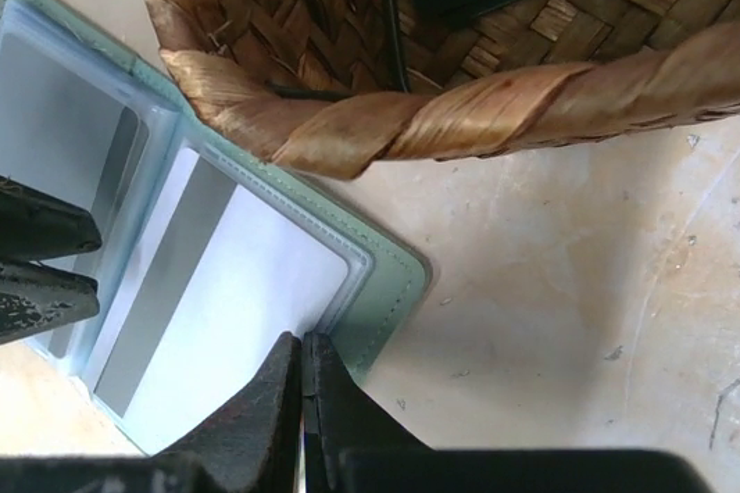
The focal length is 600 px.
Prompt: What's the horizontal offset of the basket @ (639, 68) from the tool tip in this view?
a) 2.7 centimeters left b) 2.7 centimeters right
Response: b

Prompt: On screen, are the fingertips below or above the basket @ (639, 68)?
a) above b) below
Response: b

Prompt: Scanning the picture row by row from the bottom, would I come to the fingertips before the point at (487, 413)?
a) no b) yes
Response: a

